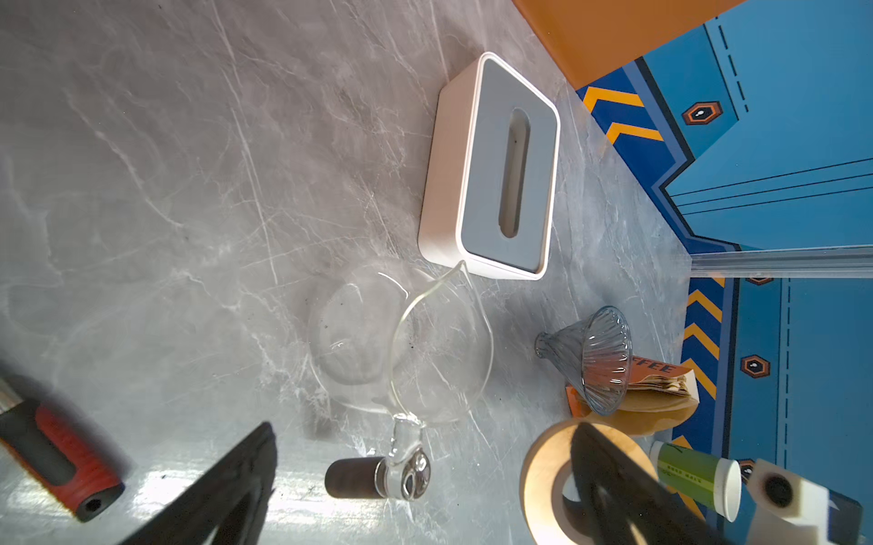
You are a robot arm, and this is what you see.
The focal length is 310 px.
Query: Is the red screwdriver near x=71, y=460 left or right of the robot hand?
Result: Left.
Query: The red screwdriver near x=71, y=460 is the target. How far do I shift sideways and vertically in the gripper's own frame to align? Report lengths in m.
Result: 0.181 m left, then 0.066 m down.
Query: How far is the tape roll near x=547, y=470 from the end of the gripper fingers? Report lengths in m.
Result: 0.179 m.
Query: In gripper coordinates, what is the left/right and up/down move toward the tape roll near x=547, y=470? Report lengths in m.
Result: 0.090 m right, then 0.135 m down.
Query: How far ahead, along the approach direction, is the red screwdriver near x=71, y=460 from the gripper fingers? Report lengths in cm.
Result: 3.9 cm.
